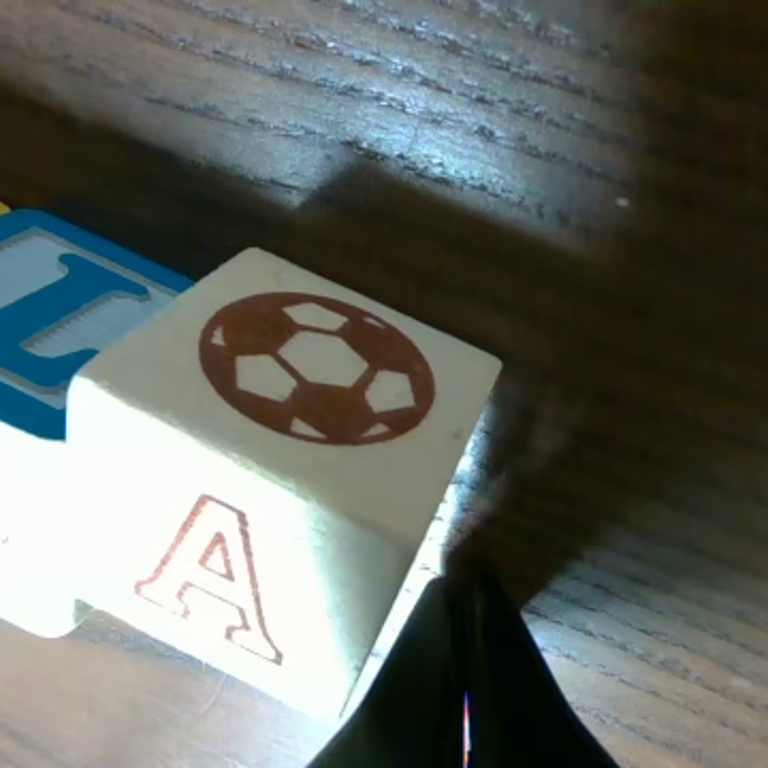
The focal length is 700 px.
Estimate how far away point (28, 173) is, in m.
0.080
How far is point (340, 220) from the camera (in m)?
0.072
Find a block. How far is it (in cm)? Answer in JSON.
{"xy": [276, 414], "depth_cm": 6.1}
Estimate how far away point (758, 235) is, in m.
0.062
